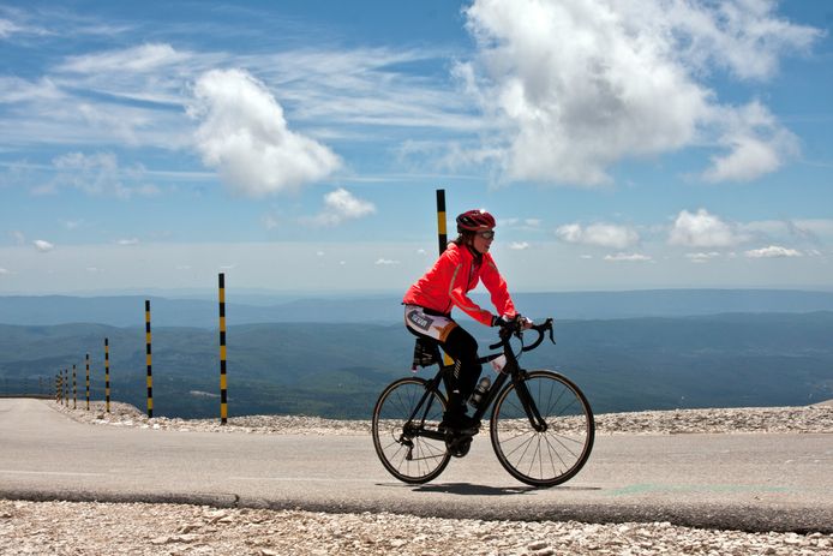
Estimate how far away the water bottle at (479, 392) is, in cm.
669.9
